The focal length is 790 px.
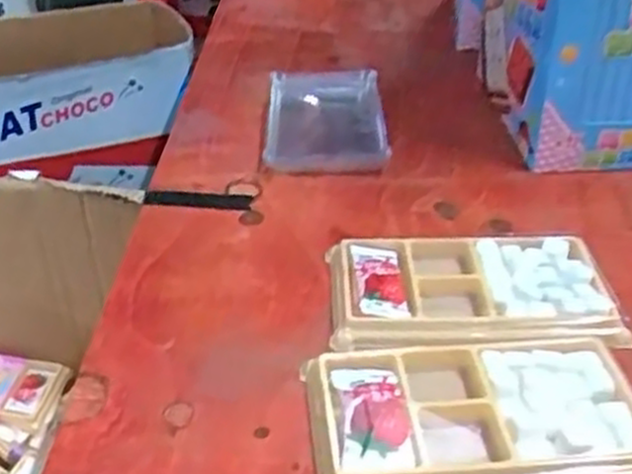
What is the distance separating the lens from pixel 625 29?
0.460 meters

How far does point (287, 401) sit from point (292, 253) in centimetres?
12.1

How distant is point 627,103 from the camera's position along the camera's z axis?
1.596 feet

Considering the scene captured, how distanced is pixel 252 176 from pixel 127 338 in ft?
0.531

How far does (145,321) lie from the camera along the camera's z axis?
0.398 metres

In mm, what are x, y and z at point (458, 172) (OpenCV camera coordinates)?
(92, -42, 517)

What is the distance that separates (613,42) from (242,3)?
2.137 ft

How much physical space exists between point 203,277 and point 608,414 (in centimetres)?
21.6

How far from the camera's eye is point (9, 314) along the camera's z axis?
77.3cm

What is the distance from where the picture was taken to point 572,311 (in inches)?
14.87

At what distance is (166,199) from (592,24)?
0.275 metres

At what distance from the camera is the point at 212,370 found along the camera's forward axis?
0.367 meters

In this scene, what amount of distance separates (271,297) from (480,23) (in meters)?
0.365

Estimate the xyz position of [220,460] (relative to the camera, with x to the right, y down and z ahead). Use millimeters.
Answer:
(-39, 91, 322)

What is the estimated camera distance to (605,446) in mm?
305

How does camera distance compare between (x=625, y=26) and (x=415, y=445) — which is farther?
(x=625, y=26)

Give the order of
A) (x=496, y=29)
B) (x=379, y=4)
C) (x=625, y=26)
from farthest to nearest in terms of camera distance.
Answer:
(x=379, y=4) → (x=496, y=29) → (x=625, y=26)

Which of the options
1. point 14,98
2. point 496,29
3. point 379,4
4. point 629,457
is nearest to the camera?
point 629,457

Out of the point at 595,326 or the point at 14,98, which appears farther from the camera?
the point at 14,98

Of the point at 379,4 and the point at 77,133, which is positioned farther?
the point at 77,133

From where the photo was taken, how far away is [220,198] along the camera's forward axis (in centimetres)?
49.0

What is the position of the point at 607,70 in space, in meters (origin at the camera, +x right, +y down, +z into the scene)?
(0.173, -0.099, 0.476)

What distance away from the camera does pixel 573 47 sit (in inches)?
18.55
